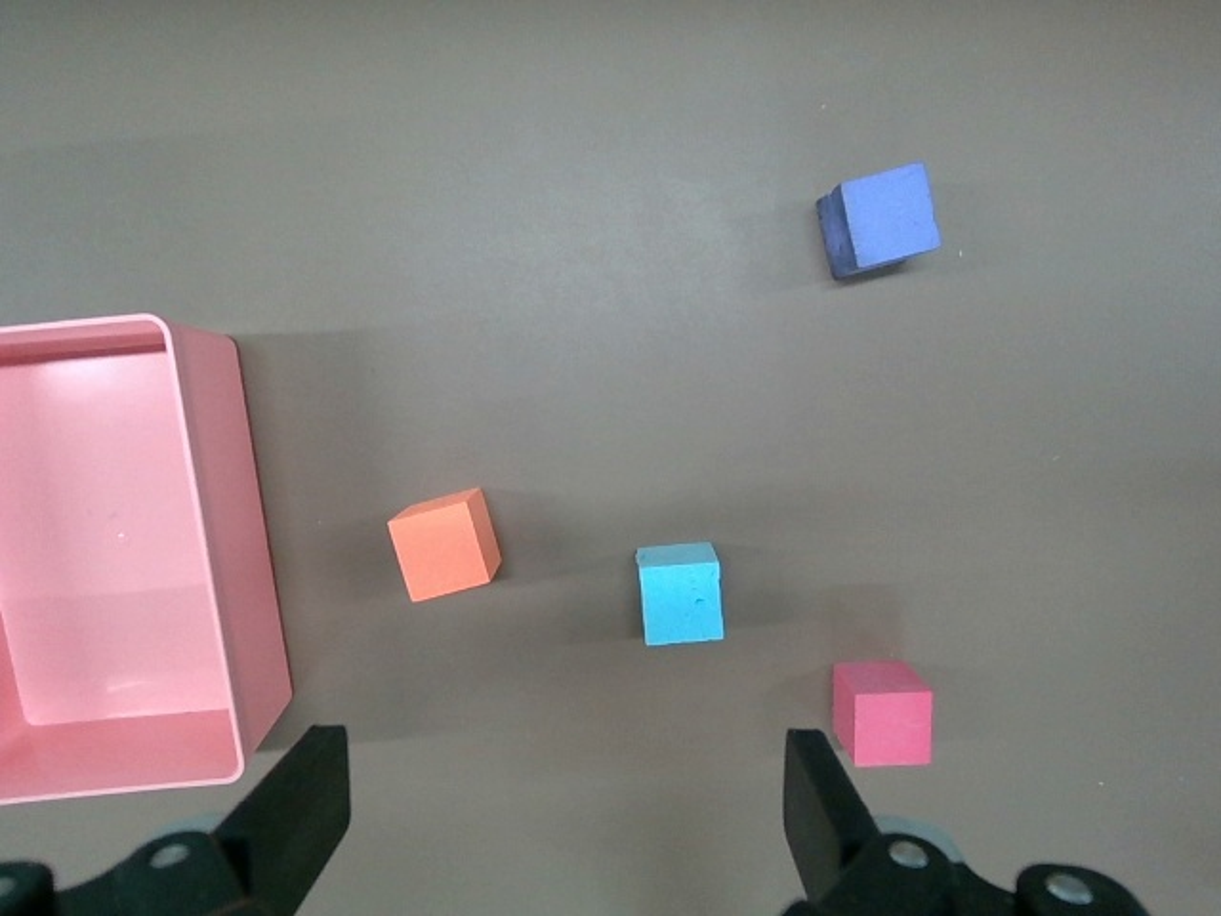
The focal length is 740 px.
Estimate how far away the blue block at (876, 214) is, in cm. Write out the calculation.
Actual size ~ 6.0 cm
Edges: (866, 175), (890, 262)
Apparent size = sqrt((890 - 866)**2 + (262 - 175)**2) = 90 px
Depth = focal length * actual size / apparent size = 740 * 6.0 / 90 = 49.3 cm
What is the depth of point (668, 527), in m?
0.589
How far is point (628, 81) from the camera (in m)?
0.539
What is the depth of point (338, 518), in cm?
58.5
